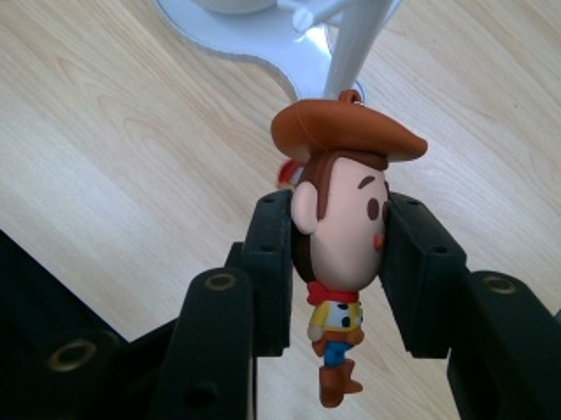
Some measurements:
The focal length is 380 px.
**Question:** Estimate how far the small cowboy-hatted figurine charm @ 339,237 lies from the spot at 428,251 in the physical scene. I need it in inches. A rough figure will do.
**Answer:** Roughly 1 inch.

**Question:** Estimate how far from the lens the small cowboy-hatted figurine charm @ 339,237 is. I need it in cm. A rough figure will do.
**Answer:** Roughly 9 centimeters.

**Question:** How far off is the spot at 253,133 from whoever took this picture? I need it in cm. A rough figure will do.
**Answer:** Roughly 34 centimeters.

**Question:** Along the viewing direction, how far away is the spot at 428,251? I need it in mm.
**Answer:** Roughly 74 millimeters.

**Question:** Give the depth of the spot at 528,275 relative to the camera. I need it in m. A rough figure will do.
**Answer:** Roughly 0.33 meters.

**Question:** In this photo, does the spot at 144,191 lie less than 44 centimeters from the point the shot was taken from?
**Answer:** Yep.

